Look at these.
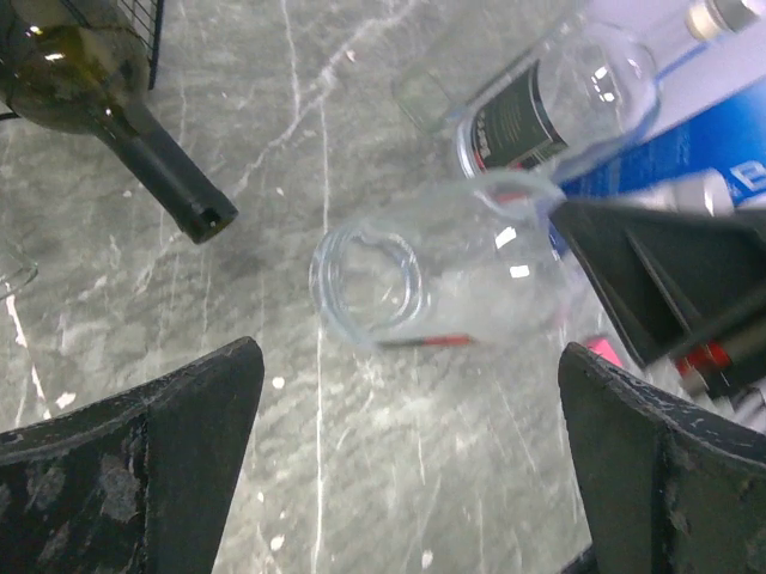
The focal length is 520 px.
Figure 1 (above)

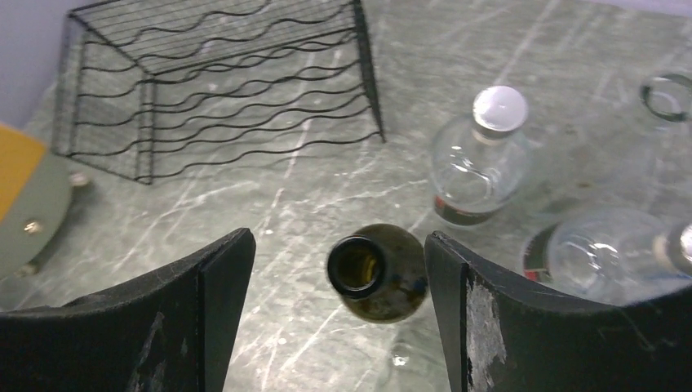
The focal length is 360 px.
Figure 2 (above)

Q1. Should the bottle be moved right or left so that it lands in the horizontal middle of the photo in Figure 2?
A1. Left.

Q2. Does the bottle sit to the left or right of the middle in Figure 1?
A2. Left.

